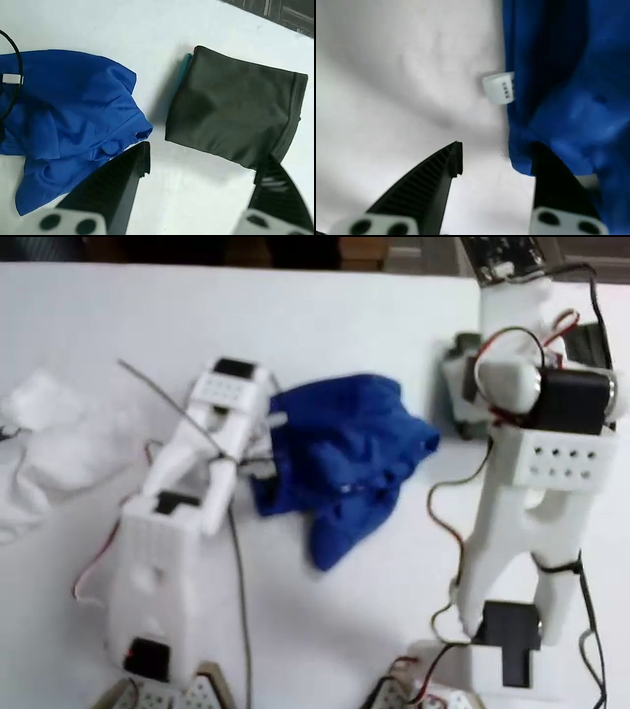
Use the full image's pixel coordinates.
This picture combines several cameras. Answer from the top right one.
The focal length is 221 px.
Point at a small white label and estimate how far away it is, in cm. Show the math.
Location: (499, 87)
Edge pixels: (497, 73), (498, 104)
Span in the image = √((498 - 497)² + (104 - 73)²) = 31 px
Real span ≈ 1.9 cm
Depth = focal length · real span / span in the image = 221 · 1.9 / 31 = 13.5 cm
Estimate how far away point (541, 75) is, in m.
0.116
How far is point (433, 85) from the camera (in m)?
0.132
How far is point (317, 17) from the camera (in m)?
0.113
